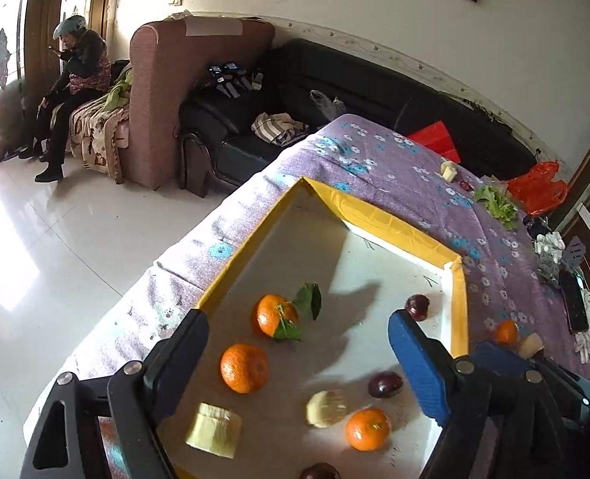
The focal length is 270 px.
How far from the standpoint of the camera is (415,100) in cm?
119.4

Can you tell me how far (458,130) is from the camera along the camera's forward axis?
3.906 feet

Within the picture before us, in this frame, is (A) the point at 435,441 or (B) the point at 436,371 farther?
(A) the point at 435,441

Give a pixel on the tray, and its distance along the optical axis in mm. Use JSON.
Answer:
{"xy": [458, 295], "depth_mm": 256}

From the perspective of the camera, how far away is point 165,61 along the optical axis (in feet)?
2.71

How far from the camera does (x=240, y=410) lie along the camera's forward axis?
0.16m

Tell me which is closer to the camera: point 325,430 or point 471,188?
point 325,430

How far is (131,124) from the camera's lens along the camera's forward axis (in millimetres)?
1033

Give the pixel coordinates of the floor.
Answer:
(42,252)

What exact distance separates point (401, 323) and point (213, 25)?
1.39 m

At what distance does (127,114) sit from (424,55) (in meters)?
1.72

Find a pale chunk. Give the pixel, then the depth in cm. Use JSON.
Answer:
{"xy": [214, 429], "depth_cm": 12.3}

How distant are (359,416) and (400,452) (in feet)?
0.22

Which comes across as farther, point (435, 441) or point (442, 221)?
point (442, 221)

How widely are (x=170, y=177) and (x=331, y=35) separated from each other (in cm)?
131.9

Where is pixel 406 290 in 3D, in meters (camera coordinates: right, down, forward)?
(0.127, 0.059, 0.281)

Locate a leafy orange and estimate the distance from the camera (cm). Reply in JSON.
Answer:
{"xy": [276, 316], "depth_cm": 19.2}

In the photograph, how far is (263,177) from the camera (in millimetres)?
349

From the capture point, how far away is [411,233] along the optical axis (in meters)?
0.30

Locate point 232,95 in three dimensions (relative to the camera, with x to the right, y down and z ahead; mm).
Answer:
(-302, -691, 1122)

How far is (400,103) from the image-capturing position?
4.056 ft
